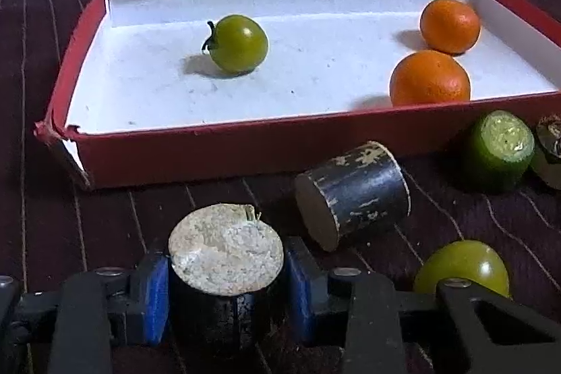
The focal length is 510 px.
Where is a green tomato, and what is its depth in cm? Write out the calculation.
Location: (238, 47)
Edge pixels: (216, 24), (257, 65)
Span in pixels = sqrt((257 - 216)^2 + (65 - 24)^2) = 58 px
Physical span ≈ 3.4 cm
Distance = focal length * physical span / span in pixels = 510 * 3.4 / 58 = 29.9 cm
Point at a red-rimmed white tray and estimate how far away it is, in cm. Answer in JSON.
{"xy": [140, 108], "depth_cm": 27.2}
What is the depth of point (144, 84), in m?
0.293
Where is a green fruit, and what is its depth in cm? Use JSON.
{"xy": [470, 260], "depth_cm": 14.3}
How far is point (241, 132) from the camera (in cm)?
20.3
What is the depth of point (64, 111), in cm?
22.1
